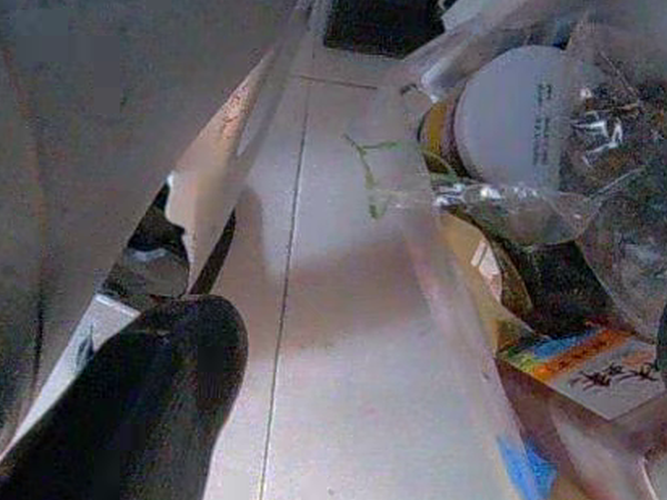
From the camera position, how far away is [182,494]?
74 mm

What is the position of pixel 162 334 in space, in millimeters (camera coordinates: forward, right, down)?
(77, -20, 10)

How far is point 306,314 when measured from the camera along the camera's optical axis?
58.9 cm

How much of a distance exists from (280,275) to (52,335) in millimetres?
518

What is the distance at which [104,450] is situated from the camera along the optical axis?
0.202 ft

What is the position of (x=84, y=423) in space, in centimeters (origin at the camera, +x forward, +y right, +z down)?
(6.5, -2.5, 1.7)

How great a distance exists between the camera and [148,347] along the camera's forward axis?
7.4 cm

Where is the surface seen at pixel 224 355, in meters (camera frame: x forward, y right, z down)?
(0.088, -0.015, 0.014)

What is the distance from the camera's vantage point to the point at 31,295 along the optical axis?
68mm

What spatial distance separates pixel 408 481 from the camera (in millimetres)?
533

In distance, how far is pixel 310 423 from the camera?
1.838 ft

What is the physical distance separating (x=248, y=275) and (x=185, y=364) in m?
0.52

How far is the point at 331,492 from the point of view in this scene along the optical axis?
540mm

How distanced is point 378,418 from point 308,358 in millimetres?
79

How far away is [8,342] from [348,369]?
0.52 m

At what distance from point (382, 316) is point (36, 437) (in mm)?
525

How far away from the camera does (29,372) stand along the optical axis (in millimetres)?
70
